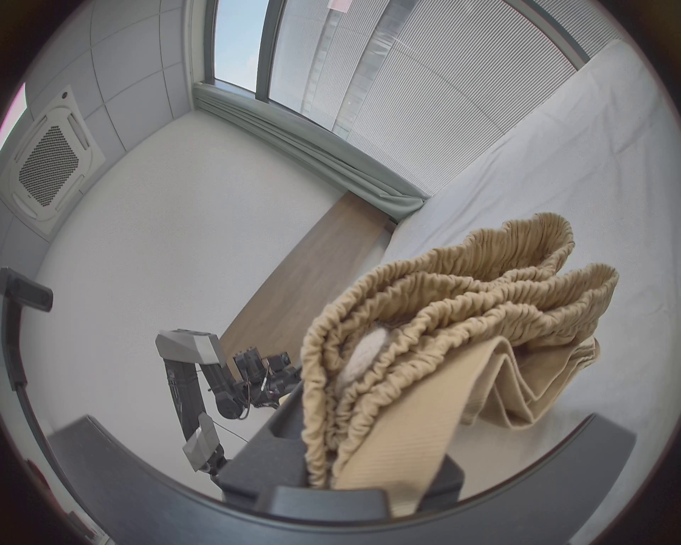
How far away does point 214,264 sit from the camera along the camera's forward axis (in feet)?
3.072

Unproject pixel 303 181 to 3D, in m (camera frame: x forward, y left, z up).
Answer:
(1.316, 0.274, 0.703)

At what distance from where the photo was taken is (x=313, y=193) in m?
1.304

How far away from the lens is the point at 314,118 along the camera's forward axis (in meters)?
1.135

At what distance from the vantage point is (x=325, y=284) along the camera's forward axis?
1.066m

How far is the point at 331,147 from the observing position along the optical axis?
3.621ft

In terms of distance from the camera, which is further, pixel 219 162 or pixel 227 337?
pixel 219 162

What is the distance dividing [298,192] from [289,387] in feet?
4.180

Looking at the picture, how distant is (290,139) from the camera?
1.168 metres

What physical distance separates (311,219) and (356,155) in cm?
52.7

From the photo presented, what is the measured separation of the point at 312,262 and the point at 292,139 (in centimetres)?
95.0

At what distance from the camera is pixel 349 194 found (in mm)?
1346

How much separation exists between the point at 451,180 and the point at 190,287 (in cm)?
160.1

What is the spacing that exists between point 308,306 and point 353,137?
1.181m

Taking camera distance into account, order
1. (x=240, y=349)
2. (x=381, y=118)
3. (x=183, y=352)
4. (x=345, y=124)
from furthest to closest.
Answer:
1. (x=345, y=124)
2. (x=381, y=118)
3. (x=240, y=349)
4. (x=183, y=352)

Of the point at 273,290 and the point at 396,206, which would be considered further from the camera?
the point at 396,206

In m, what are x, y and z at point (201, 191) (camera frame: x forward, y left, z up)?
(1.037, 0.968, 0.573)

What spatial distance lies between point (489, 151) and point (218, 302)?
1.577m

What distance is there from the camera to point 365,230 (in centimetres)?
127.6

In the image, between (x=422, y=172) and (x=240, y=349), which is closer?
(x=240, y=349)

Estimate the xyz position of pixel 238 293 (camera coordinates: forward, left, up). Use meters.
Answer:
(0.933, 0.552, -0.111)

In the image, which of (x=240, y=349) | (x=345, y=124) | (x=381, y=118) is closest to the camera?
(x=240, y=349)

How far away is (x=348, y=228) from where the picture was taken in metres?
1.242
